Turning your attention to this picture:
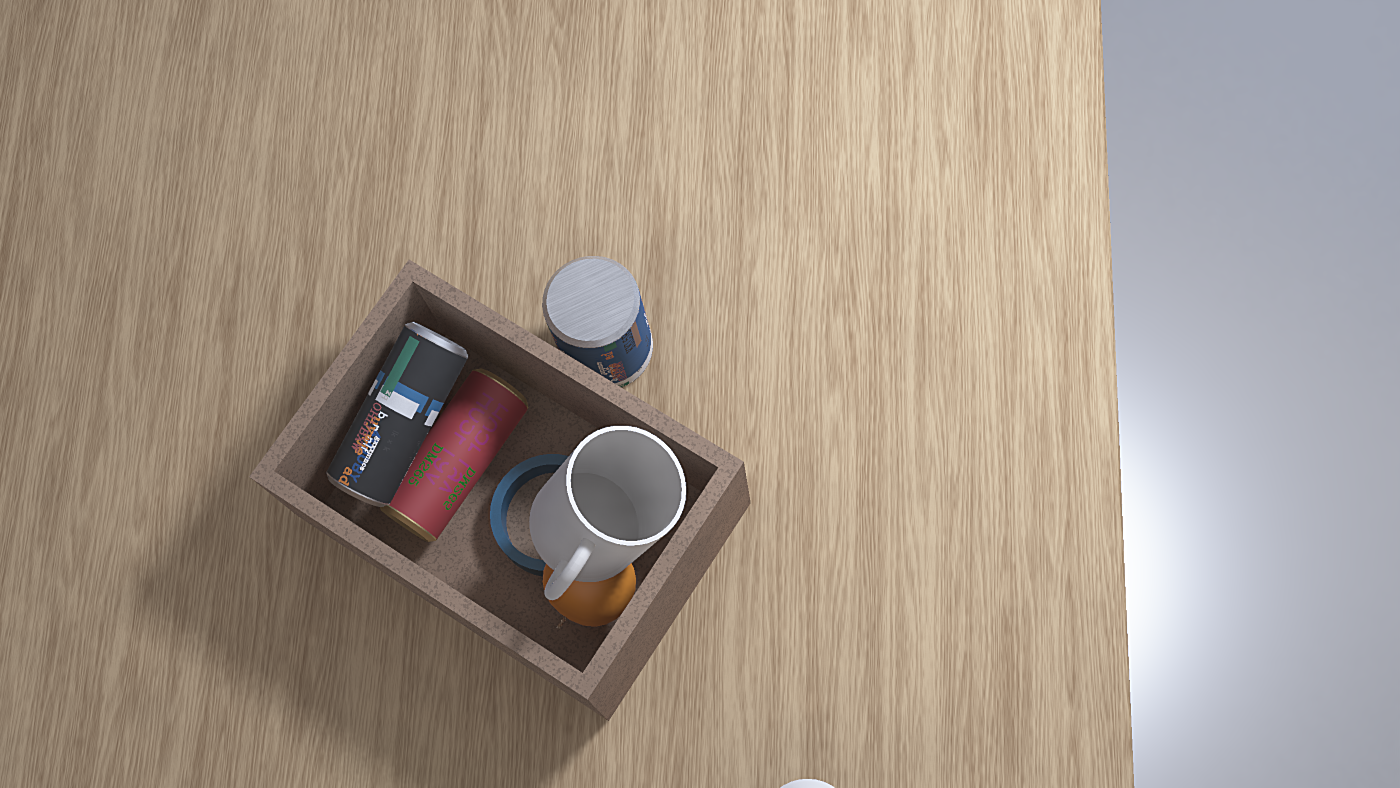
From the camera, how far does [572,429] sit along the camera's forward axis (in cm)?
134.4

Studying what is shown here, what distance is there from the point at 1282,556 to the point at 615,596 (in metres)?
0.980

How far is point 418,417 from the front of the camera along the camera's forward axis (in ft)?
4.103

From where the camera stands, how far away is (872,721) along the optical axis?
1260mm

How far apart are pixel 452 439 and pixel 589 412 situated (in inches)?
4.22

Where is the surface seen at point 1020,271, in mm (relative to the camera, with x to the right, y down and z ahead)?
(259, -99, 1362)

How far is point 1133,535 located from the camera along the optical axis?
6.282 ft

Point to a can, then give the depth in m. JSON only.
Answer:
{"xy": [396, 415], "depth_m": 1.244}

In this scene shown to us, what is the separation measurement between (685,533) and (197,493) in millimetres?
425

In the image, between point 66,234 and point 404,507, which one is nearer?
point 404,507

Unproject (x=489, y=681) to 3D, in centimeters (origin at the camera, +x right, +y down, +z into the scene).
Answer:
(-16.1, 22.0, 128.9)

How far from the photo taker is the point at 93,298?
141.2cm

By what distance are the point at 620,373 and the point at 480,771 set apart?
0.322m

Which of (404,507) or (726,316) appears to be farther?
(726,316)

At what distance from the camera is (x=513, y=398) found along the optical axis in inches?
51.48

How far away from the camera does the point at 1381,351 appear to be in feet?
6.434

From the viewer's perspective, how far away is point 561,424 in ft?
4.415

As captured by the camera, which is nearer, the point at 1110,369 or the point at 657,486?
the point at 657,486
